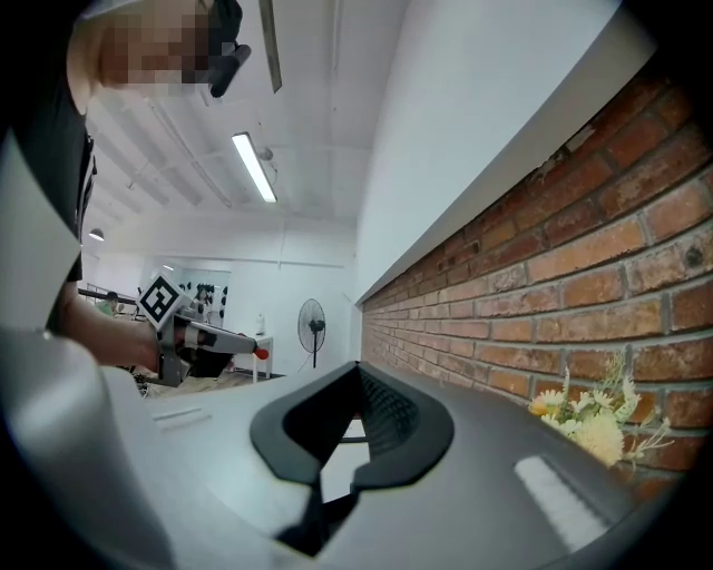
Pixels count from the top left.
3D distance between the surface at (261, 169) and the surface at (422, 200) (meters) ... 2.25
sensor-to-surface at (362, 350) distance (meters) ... 2.49
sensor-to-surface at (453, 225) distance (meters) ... 0.43
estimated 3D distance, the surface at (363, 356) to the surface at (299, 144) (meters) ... 3.06
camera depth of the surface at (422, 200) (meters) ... 0.48
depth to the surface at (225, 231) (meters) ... 3.07
